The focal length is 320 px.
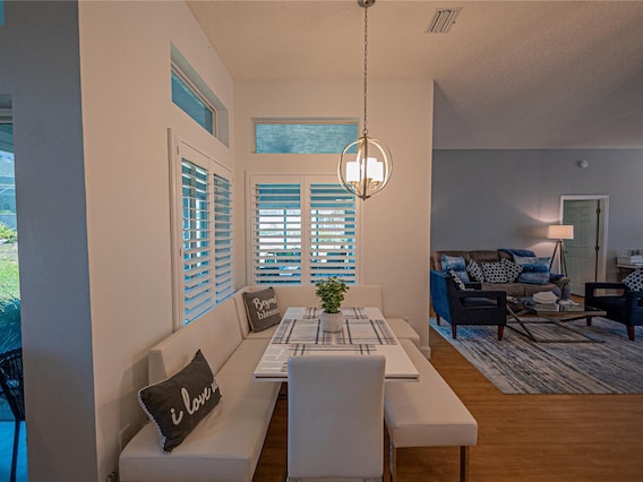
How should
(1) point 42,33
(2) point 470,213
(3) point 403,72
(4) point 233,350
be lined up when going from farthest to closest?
1. (2) point 470,213
2. (3) point 403,72
3. (4) point 233,350
4. (1) point 42,33

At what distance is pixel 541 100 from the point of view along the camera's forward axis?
4038 mm

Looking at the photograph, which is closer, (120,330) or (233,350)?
(120,330)

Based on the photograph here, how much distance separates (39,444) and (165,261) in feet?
3.31

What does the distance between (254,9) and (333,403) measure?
267 centimetres

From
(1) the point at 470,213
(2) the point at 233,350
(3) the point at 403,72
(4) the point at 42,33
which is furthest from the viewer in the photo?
(1) the point at 470,213

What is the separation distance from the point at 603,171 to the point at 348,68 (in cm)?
631

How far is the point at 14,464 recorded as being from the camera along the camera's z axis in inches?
61.9

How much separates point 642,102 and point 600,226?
3.35 metres

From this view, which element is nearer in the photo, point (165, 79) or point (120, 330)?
point (120, 330)

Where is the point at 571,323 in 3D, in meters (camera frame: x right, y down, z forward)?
(3.76, 1.23, 4.83)

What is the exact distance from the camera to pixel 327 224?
3.65 meters

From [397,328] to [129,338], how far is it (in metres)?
2.32

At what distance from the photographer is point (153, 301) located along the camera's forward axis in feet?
6.22

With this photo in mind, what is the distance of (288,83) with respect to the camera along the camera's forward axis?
3.63m

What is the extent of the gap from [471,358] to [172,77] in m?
3.90

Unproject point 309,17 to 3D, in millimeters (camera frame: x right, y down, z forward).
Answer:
(-90, -1725, 2508)

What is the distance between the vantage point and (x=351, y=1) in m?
2.32

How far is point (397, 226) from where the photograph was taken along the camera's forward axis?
3603mm

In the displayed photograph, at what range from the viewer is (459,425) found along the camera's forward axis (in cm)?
166

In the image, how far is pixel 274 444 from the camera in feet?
7.15

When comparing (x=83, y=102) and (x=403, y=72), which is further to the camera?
(x=403, y=72)

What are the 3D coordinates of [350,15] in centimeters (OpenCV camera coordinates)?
(22, -172, 247)
